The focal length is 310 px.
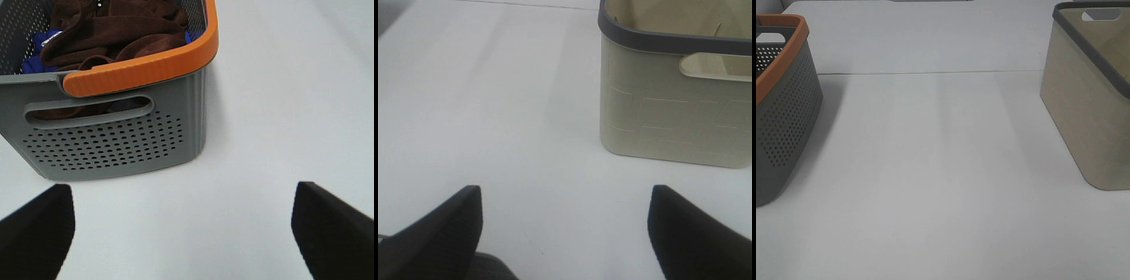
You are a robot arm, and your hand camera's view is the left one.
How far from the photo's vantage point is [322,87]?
0.497m

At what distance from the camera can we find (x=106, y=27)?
0.417m

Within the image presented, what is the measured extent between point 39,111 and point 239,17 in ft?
1.530

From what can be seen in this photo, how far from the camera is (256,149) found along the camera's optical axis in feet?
1.426

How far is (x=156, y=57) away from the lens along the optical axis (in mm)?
262

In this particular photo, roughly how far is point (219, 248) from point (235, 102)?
0.225 metres

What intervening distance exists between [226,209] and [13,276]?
12.63 inches

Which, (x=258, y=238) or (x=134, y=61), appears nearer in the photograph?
(x=134, y=61)

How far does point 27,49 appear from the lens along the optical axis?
0.463m

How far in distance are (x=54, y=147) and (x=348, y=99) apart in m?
0.417

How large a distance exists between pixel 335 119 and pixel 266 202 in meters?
0.172

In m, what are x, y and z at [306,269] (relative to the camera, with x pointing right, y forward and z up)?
(0.124, 0.340, -0.135)

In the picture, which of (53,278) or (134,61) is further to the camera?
(134,61)

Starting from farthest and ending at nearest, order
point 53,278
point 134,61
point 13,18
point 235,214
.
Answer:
1. point 13,18
2. point 235,214
3. point 134,61
4. point 53,278

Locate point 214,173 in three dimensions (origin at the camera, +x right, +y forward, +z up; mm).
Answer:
(36, 415, -44)

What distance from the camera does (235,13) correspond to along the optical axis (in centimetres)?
64.2

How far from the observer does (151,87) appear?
28.7cm

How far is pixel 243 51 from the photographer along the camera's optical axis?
0.565 metres

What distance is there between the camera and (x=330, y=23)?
1.965ft

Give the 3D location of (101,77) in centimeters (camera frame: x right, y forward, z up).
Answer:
(-7.1, 25.9, 5.2)

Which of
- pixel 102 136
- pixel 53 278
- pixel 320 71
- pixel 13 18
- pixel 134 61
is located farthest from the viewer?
pixel 320 71

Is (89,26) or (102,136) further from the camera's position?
(89,26)

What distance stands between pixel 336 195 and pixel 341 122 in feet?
0.395
